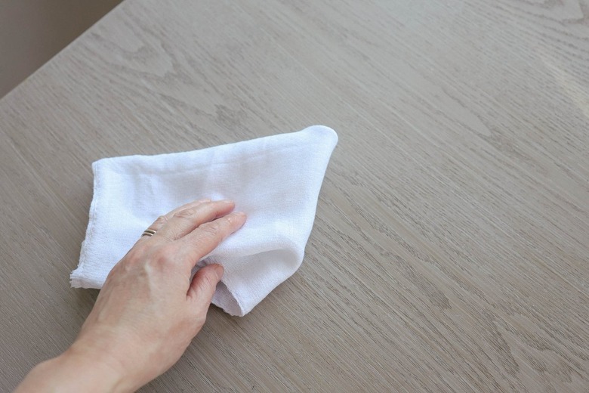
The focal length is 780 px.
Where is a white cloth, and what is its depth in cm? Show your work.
Location: (216, 175)
Edge pixels: (89, 225), (318, 193)
Size in the image = sqrt((318 - 89)**2 + (225 - 193)**2) = 231 px
Physical size ~ 22.5 cm
Depth = focal length * physical size / size in the image = 780 * 22.5 / 231 = 76.0 cm
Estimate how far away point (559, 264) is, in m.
0.735
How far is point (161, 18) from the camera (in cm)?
86.1
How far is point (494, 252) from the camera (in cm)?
74.1
